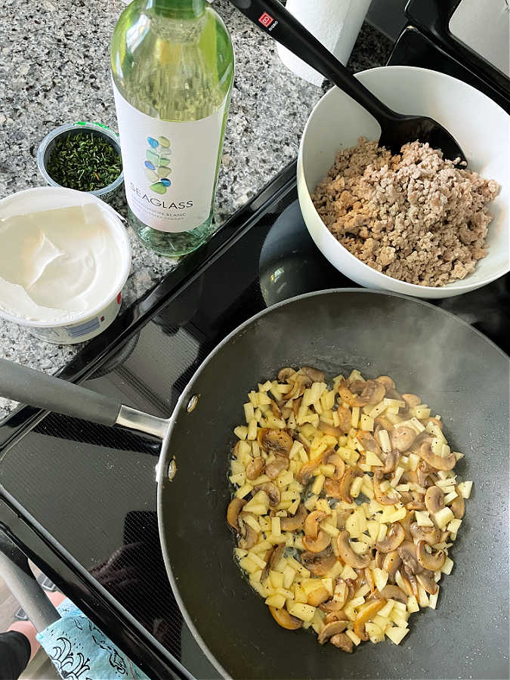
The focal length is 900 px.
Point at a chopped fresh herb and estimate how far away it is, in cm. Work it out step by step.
Location: (84, 162)
Endpoints: (48, 160), (122, 164)
Size in pixels = √((122 − 48)² + (164 − 160)²) = 74 px
Real size ≈ 6.1 cm
Depth = focal length × real size ÷ size in pixels = 900 × 6.1 ÷ 74 = 74.2 cm
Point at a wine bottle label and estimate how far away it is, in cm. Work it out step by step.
Location: (168, 166)
Endpoints: (113, 83), (187, 230)
Size in pixels = √((187 − 113)² + (230 − 83)²) = 165 px
Real size ≈ 11.7 cm
Depth = focal length × real size ÷ size in pixels = 900 × 11.7 ÷ 165 = 63.8 cm
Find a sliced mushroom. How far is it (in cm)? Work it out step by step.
Location: (366, 616)
Endpoints: (356, 634), (381, 598)
Size in pixels = √((381 − 356)² + (634 − 598)²) = 44 px
Real size ≈ 3.3 cm
Depth = focal length × real size ÷ size in pixels = 900 × 3.3 ÷ 44 = 67.5 cm
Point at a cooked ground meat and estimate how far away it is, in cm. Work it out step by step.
Location: (407, 211)
Endpoints: (321, 181), (484, 240)
Size in pixels = √((484 − 321)² + (240 − 181)²) = 173 px
Real size ≈ 13.7 cm
Depth = focal length × real size ÷ size in pixels = 900 × 13.7 ÷ 173 = 71.3 cm
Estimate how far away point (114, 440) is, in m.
0.703
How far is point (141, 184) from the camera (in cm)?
66.5
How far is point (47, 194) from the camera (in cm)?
68.4
